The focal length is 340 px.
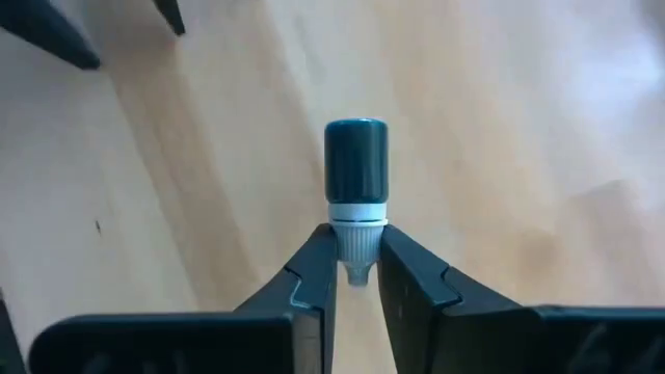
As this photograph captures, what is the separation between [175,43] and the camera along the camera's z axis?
0.460 ft

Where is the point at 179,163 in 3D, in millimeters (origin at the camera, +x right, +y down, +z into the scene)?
(-62, -9, 138)

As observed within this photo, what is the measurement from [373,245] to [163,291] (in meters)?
0.092

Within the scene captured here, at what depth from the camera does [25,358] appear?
0.424 feet

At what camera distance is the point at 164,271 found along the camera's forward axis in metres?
0.135

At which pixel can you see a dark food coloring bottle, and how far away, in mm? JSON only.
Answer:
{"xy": [355, 167], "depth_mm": 93}

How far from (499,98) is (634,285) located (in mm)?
104

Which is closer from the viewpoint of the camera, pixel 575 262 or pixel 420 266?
pixel 420 266

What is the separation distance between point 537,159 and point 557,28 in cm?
6.3

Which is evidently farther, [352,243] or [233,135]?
[233,135]

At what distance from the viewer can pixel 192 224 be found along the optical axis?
0.448ft

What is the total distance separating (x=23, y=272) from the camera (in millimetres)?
131

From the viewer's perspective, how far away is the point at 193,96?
5.50 inches

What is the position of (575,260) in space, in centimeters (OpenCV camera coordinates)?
(10.8, 3.3, 14.9)

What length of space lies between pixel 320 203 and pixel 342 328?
52 mm

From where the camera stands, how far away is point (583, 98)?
155 millimetres

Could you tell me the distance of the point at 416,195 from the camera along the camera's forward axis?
14.5 centimetres

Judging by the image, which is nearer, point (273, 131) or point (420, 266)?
point (420, 266)
